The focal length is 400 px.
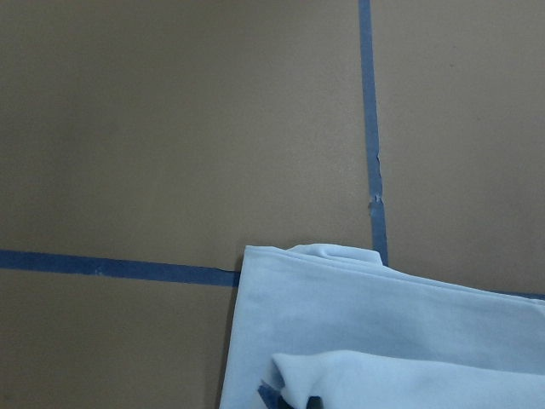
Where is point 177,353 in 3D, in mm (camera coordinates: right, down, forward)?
(-51, 79, 213)

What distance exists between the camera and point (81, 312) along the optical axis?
21.2 cm

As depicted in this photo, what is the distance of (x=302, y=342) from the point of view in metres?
0.222

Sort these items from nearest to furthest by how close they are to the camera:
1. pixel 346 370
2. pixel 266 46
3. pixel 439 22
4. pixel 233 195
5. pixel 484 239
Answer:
pixel 346 370 → pixel 233 195 → pixel 484 239 → pixel 266 46 → pixel 439 22

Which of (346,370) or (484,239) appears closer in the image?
(346,370)

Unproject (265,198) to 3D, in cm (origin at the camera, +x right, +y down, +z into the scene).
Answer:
(-0.5, -0.6, 25.2)

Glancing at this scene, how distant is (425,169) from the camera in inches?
11.03

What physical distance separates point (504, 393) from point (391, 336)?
0.214 ft

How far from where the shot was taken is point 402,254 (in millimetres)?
255

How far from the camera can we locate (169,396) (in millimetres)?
205

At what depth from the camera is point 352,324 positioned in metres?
0.229

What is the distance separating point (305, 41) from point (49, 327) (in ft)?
0.837

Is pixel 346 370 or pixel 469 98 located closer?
pixel 346 370

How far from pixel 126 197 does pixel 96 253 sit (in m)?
0.037

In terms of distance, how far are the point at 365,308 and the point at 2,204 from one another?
216 mm

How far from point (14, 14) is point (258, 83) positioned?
172 millimetres

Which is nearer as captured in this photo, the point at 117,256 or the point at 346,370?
the point at 346,370

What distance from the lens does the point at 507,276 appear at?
26.3cm

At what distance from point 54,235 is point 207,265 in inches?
3.43

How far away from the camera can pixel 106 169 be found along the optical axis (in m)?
0.241

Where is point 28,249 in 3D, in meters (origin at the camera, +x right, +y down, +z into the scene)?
(-0.135, 0.023, 0.218)

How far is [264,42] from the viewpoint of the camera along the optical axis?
11.59 inches

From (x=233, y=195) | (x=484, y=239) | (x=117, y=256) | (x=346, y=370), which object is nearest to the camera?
(x=346, y=370)
